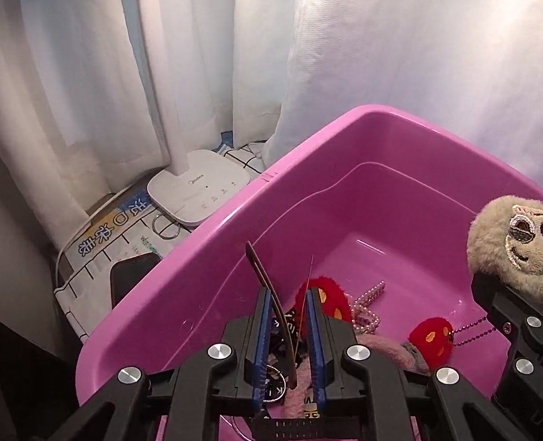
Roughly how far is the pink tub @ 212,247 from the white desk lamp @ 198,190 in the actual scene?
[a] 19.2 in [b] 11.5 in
b
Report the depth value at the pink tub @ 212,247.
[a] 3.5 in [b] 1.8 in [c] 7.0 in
c
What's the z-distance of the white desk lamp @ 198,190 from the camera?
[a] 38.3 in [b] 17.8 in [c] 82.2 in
b
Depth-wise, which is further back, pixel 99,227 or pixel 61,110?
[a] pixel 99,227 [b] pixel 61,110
a
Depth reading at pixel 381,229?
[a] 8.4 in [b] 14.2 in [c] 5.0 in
b
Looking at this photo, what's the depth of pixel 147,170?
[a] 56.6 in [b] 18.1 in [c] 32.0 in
b
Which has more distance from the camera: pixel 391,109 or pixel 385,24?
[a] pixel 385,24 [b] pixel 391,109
b
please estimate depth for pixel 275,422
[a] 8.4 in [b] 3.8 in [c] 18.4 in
a
